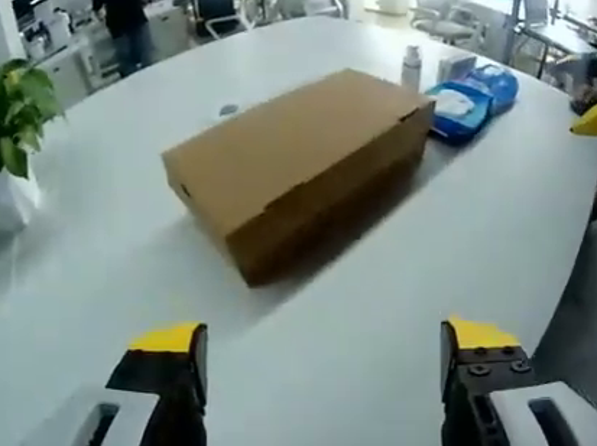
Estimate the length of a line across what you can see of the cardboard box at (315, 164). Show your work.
True size: about 17.3 cm
Edges: (269, 102), (355, 217)
Apparent size = sqrt((355 - 269)^2 + (217 - 102)^2) = 144 px
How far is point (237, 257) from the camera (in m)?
0.250
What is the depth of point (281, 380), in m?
0.217
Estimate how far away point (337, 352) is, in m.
0.234
